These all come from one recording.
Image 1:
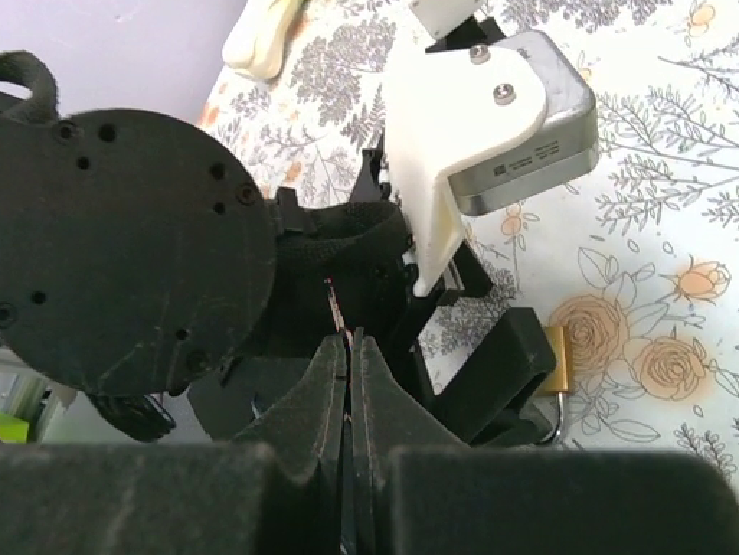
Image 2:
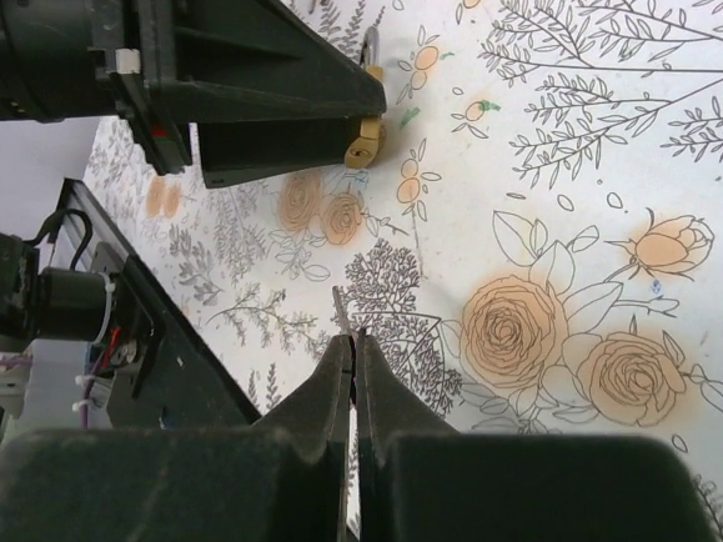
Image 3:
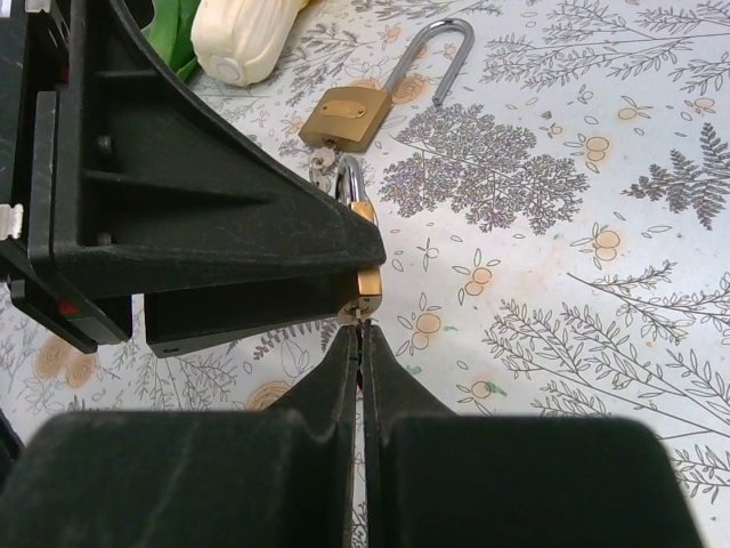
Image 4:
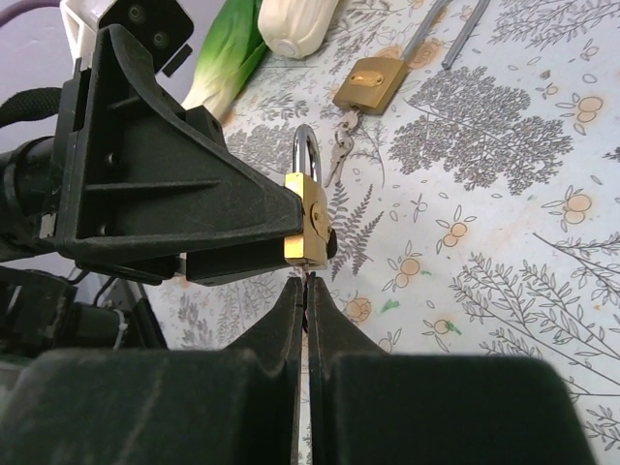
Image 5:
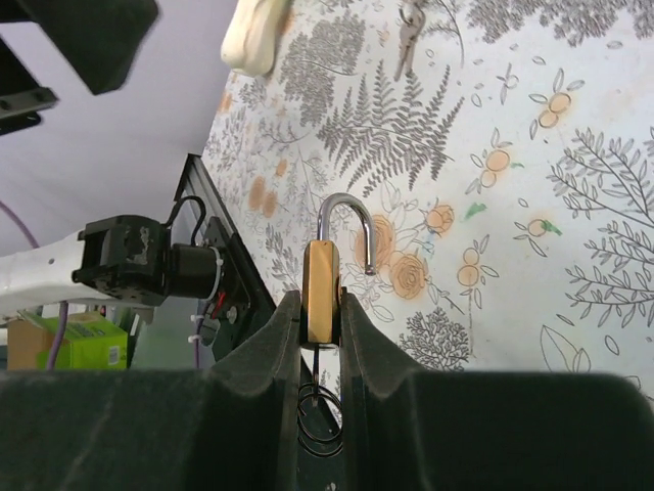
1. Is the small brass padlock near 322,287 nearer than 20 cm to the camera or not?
Yes
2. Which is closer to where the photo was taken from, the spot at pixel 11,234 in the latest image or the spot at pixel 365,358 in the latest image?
spot at pixel 365,358 in the latest image
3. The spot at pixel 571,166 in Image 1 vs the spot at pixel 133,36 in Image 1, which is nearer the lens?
spot at pixel 571,166 in Image 1
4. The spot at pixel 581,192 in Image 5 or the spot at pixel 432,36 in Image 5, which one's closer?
spot at pixel 581,192 in Image 5
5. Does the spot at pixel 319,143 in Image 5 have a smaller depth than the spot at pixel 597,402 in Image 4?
No
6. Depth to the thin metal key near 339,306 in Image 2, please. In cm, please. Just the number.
22.7
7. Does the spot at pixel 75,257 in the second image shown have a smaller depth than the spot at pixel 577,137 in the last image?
No
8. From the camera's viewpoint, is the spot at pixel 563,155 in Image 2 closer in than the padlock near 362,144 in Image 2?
Yes
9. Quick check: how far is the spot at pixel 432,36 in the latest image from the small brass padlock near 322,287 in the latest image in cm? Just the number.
21.6
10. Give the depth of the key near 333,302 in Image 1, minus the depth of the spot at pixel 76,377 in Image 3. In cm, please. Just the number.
-12.7
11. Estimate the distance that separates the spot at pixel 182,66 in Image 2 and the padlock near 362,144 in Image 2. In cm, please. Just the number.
7.2
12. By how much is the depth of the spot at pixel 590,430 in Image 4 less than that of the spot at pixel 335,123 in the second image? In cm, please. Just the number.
7.0
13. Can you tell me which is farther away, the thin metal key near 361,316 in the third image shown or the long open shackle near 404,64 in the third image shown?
long open shackle
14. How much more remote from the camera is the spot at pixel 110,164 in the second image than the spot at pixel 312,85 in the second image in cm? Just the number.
35.9
